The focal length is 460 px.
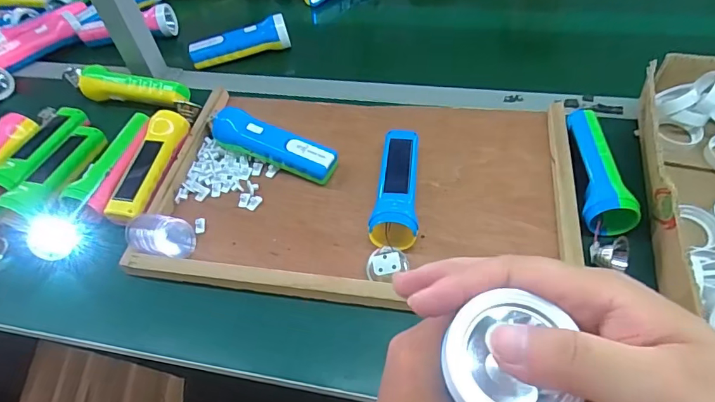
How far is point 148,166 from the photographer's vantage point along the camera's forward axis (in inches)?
22.27

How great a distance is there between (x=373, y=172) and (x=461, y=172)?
0.107 meters

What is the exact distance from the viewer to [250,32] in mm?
730

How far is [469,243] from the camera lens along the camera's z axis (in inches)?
19.19

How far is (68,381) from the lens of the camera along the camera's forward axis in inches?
32.75

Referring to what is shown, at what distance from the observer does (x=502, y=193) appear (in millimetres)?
529

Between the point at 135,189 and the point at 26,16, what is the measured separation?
0.539m

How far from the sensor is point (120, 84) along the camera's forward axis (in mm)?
652

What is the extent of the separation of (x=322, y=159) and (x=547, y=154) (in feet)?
0.889

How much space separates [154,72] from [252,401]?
29.15 inches

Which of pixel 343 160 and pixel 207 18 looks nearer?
pixel 343 160

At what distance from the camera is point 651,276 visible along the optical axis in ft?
1.486

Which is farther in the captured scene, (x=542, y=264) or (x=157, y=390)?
(x=157, y=390)

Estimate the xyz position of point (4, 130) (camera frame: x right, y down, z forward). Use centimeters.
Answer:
(-46.9, -9.4, 60.5)

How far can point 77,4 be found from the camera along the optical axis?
0.840 metres

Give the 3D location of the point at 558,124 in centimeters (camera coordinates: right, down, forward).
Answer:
(24.7, -9.4, 56.0)

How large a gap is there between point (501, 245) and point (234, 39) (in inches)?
20.83

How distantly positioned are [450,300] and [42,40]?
2.929ft

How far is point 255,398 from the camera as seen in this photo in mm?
1037

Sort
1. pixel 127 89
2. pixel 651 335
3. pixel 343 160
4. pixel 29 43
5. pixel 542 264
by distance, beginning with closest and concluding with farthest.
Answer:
pixel 651 335 < pixel 542 264 < pixel 343 160 < pixel 127 89 < pixel 29 43

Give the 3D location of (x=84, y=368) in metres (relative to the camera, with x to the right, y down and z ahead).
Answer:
(-0.498, 0.305, 0.832)

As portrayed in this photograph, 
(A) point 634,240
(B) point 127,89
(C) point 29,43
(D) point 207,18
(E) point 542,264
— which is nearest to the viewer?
(E) point 542,264

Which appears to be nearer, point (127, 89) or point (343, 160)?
point (343, 160)
